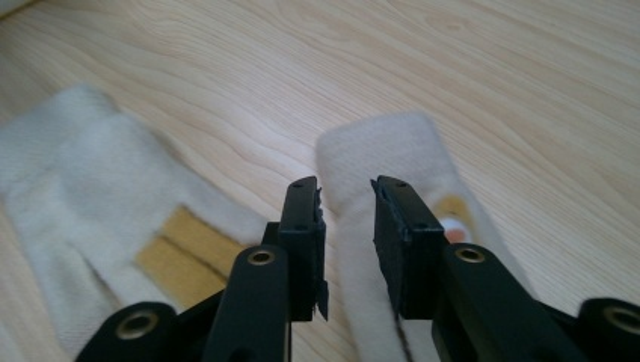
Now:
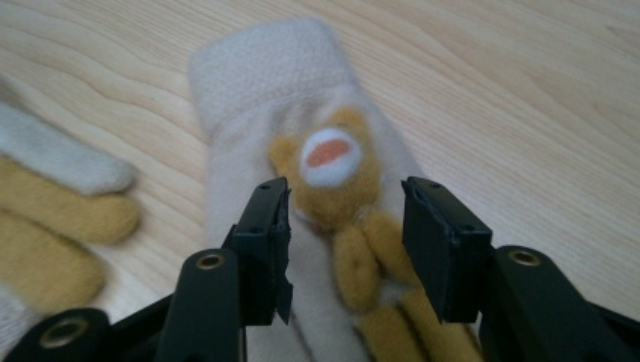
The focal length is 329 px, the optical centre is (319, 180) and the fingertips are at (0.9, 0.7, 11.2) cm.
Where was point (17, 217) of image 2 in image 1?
[192, 258]
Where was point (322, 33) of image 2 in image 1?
[428, 128]
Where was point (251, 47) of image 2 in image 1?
[375, 138]
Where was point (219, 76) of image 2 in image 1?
[349, 158]
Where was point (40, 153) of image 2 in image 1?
[208, 207]
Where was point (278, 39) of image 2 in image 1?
[396, 133]
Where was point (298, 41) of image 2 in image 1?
[411, 135]
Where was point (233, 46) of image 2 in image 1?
[360, 134]
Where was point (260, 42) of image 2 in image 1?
[382, 134]
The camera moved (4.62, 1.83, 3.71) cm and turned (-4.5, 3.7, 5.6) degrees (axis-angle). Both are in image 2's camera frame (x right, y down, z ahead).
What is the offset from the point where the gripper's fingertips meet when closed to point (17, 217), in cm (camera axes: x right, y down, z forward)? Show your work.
Same point in image 1: (192, 258)
Lens distortion: small
With the camera's turn undone = (192, 258) rotated by (4.5, -3.7, -5.6) degrees = (177, 246)
Disparity in x = 177 - 17 = 160 px
Pixels from centre = 177 - 319 = -142 px
Depth = (focal length * move right - pixels from centre * move ahead) / disparity = (329 * 4.62 - (-142) * 3.71) / 160 = (1519.98 - (-526.82)) / 160 = 2046.8 / 160 = 12.8 cm
Right of the camera ≈ -11.9 cm
Down from the camera ≈ 1.5 cm
From the fingertips = (right, down, depth) - fingertips = (-11.9, 1.5, 12.8) - (0.9, 0.7, 11.2) = (-12.8, 0.8, 1.6) cm
Between the fingers? no
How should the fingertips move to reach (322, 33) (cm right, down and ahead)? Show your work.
Same point in image 1: (428, 128)
Lens distortion: small
With the camera's turn undone = (428, 128) rotated by (4.5, -3.7, -5.6) degrees = (400, 93)
Disparity in x = 400 - 322 = 78 px
Pixels from centre = 400 - 319 = 81 px
Depth = (focal length * move right - pixels from centre * move ahead) / disparity = (329 * 4.62 - 81 * 3.71) / 78 = (1519.98 - 300.51) / 78 = 1219.47 / 78 = 15.6 cm
Right of the camera = (x - centre x) * depth / focal length = (322 - 319) * 15.6 / 329 = 0.1 cm
Down from the camera = (y - centre y) * depth / focal length = (33 - 180) * 15.6 / 329 = -7.0 cm
From the fingertips = (right, down, depth) - fingertips = (0.1, -7.0, 15.6) - (0.9, 0.7, 11.2) = (-0.8, -7.7, 4.4) cm
Between the fingers? no
